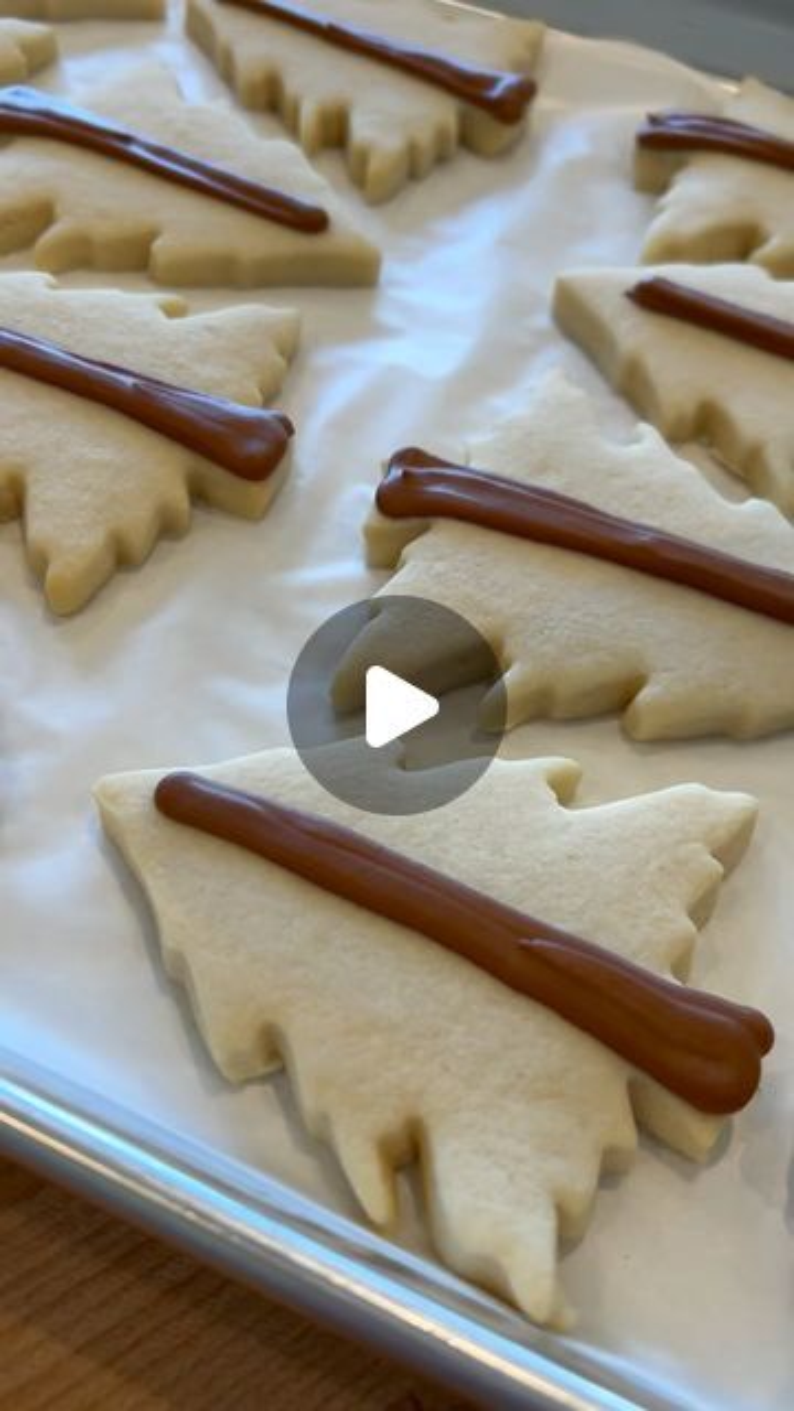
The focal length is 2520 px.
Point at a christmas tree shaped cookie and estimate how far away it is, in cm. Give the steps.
Location: (428, 1002)
Endpoints: (98, 796), (733, 1107)
Size in pixels = sqrt((733 - 98)^2 + (1107 - 796)^2) = 707 px
True size: about 8.3 cm
Depth = focal length * true size / size in pixels = 2520 * 8.3 / 707 = 29.6 cm
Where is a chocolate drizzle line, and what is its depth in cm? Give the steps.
Location: (503, 946)
Endpoints: (164, 779), (759, 1074)
Size in pixels = sqrt((759 - 164)^2 + (1074 - 779)^2) = 664 px
True size: about 7.8 cm
Depth = focal length * true size / size in pixels = 2520 * 7.8 / 664 = 29.6 cm
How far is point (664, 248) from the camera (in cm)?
40.9
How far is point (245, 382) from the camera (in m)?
0.371
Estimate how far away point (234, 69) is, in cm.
43.6
